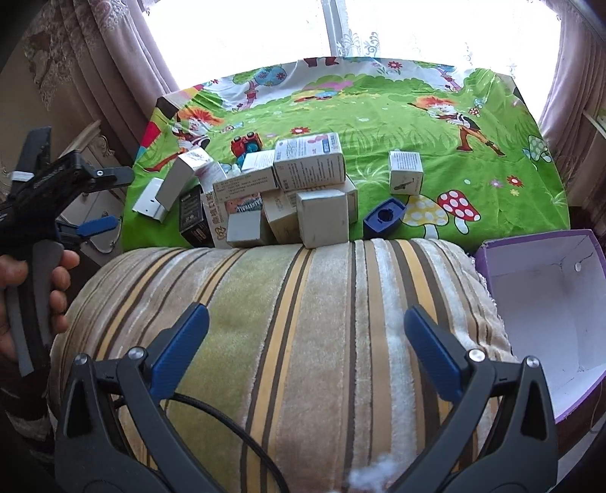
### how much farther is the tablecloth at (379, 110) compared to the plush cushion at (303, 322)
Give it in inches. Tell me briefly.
11.8 inches.

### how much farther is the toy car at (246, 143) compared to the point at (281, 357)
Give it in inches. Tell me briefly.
10.5 inches.

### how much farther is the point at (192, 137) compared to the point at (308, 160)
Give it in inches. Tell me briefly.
10.1 inches.

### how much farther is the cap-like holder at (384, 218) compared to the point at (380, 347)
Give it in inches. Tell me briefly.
5.3 inches.

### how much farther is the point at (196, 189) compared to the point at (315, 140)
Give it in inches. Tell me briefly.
3.2 inches.

